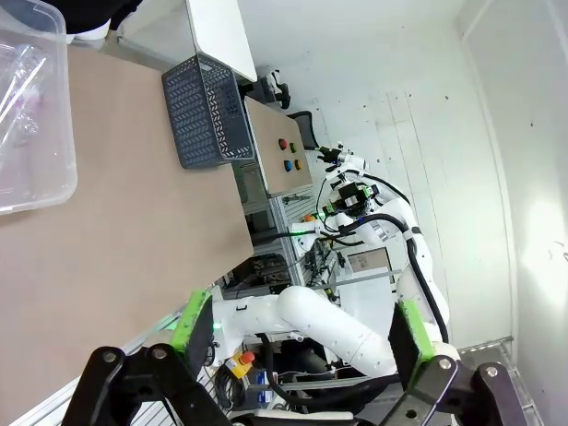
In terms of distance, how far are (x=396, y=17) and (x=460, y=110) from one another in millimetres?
1009

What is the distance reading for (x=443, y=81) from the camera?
2633mm

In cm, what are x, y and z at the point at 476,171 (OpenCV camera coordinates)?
(169.8, -37.0, 261.2)

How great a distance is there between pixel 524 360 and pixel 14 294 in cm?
341.6

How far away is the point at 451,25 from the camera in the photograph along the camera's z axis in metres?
2.560

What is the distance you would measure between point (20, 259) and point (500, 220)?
10.480ft

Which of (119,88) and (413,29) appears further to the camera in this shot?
(413,29)

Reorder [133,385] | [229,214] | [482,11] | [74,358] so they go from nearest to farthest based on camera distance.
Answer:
[133,385]
[74,358]
[229,214]
[482,11]

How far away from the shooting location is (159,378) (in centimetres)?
8.6

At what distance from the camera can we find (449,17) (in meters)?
2.493

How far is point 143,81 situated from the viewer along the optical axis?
2.637 feet

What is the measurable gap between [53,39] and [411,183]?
277.8 centimetres

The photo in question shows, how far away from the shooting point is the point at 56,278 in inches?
17.92

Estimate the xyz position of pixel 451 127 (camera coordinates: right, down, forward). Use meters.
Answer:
(1.478, -0.759, 2.645)

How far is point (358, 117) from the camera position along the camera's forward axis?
284.3cm

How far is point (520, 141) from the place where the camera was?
2152mm

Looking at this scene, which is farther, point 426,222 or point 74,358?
point 426,222

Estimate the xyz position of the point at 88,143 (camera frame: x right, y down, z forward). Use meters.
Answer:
(-0.392, -0.142, 0.583)

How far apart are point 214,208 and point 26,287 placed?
652mm

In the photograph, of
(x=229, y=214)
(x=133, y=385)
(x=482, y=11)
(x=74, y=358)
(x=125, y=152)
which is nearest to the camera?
(x=133, y=385)

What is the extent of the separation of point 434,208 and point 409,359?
2.913m

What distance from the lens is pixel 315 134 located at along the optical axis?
9.688ft

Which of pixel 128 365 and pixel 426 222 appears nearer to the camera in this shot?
pixel 128 365
